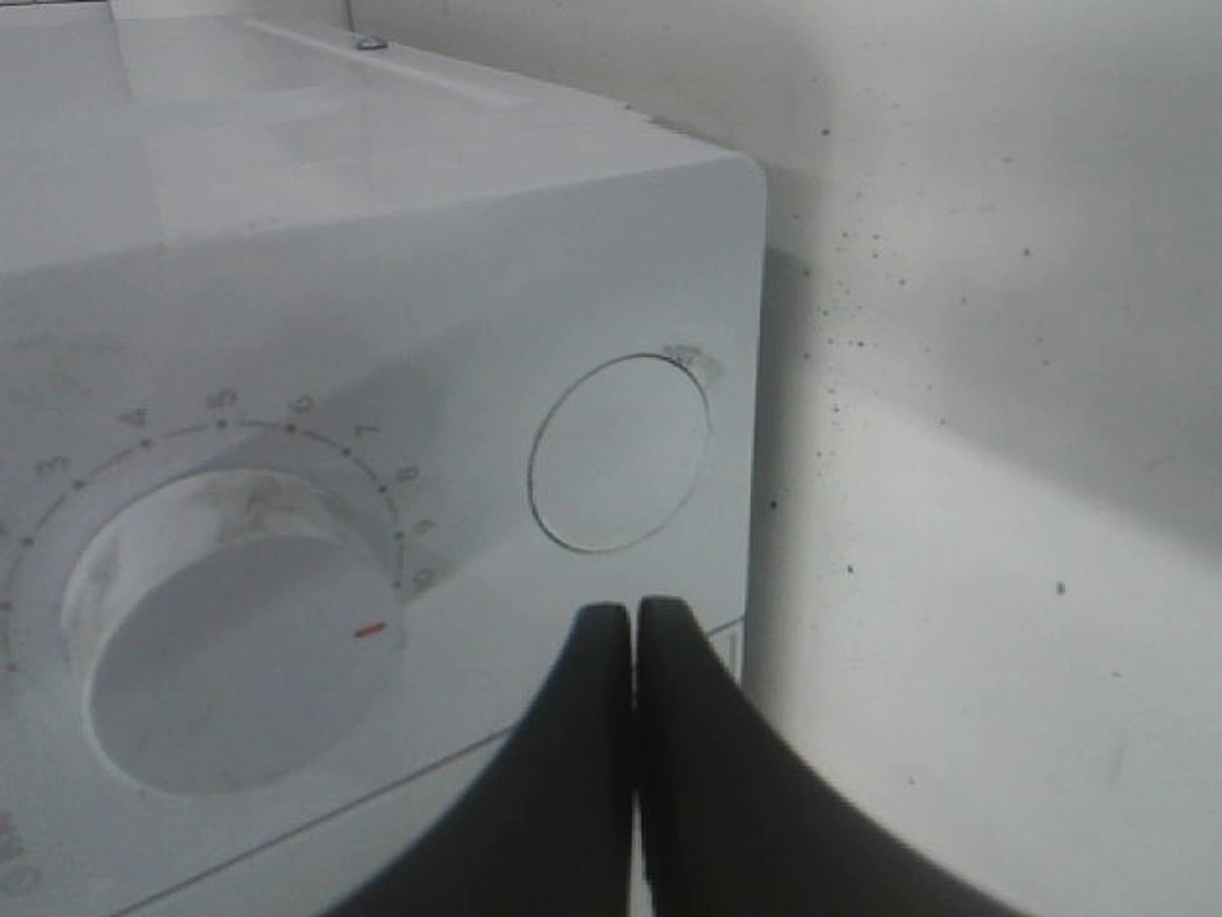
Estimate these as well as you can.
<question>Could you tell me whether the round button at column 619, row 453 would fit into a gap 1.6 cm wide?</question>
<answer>No.</answer>
